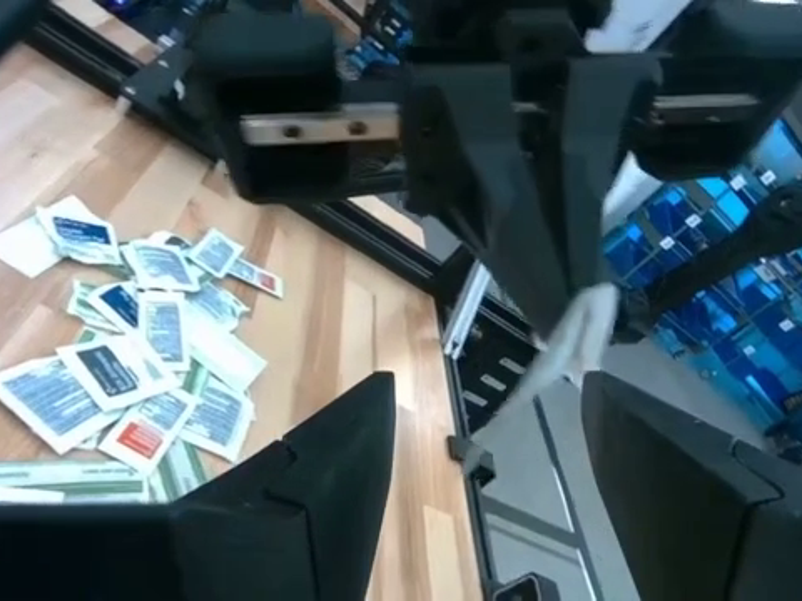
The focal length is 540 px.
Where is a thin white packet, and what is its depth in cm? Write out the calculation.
Pixel: (136, 443)
Opposite edges: (128, 411), (172, 440)
Span in pixels = sqrt((172 - 128)**2 + (440 - 411)**2) = 53 px
Real span ~ 3.1 cm
Depth = focal length * real span / span in pixels = 540 * 3.1 / 53 = 31.6 cm
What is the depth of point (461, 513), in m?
0.471
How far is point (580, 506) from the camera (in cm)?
230.6
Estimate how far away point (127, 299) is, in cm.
37.9
